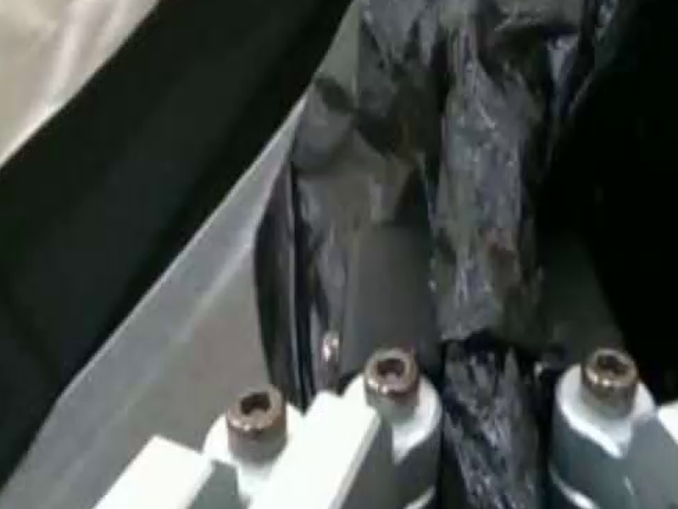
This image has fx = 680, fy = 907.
In this picture, how far from the camera is the bag located at <505, 174> (cm)? Round it.

10cm

Camera-to-spot at <404, 435> range (cm)? Round it.

9cm

what depth is the spot at <97, 317> at
(in cm) Round it.

46cm

What's the z-distance of the spot at <368, 41> from the camera (cm)? Round it.

13cm

Looking at this photo, would you say the spot at <320, 182> is nearer to the camera than the spot at <81, 269>? Write 1 for yes and 0 for no.

1

Let me know the depth of the spot at <172, 29>. (in cm) Round it.

46cm

What's the camera depth reading for the spot at <88, 292> (cm)? Round it.

45cm

How far is the bag located at <505, 174> away from the spot at <172, 29> (cm)? Round it.

40cm

